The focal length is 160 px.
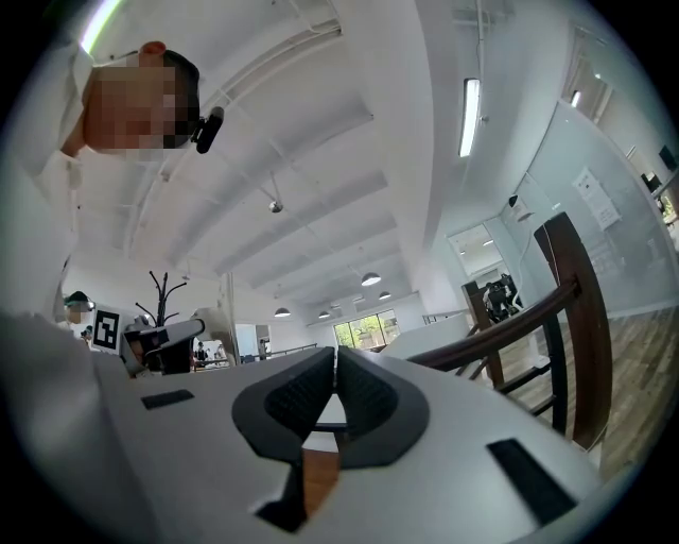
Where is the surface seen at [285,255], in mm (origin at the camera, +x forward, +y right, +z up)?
(4382, -1534, 415)

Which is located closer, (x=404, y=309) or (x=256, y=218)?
(x=256, y=218)

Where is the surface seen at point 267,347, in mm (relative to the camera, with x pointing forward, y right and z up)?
(5539, -2792, -2992)

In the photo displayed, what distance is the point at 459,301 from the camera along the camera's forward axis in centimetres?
233.2

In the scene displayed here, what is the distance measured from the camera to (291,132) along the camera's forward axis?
1.75 m

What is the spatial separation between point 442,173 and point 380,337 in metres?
5.71

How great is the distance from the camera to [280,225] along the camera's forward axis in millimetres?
3453

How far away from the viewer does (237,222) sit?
2.98 metres

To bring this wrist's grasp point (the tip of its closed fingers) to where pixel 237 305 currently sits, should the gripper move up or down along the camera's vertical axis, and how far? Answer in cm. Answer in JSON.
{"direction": "down", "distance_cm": 115.8}

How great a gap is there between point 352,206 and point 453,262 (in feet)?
7.66

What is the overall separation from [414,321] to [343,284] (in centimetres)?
306.9

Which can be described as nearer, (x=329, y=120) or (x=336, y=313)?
(x=329, y=120)

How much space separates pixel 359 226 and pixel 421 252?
5.878 ft

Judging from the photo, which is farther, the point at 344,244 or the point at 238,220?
the point at 344,244

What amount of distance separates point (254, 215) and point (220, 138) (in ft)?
5.30

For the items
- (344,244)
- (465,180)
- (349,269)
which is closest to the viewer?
(465,180)

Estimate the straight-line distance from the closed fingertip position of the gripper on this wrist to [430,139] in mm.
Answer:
1441

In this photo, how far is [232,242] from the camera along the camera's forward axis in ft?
11.41

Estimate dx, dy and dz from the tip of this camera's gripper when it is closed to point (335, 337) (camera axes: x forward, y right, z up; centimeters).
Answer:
(614.8, -18.1, -267.6)

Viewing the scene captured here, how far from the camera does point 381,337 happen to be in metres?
5.71

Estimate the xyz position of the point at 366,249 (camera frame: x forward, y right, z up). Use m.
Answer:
(4.923, 0.812, 0.656)

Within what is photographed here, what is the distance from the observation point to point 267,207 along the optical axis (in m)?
2.90

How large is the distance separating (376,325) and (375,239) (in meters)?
3.28

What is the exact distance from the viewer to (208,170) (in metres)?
1.81

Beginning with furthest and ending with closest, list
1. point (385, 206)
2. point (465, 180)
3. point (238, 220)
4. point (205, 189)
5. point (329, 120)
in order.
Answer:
point (385, 206)
point (238, 220)
point (465, 180)
point (205, 189)
point (329, 120)

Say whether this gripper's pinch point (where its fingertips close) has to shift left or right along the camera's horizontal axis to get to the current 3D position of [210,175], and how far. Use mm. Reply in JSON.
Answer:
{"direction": "left", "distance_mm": 2033}

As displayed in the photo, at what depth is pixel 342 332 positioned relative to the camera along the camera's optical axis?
5.95 meters
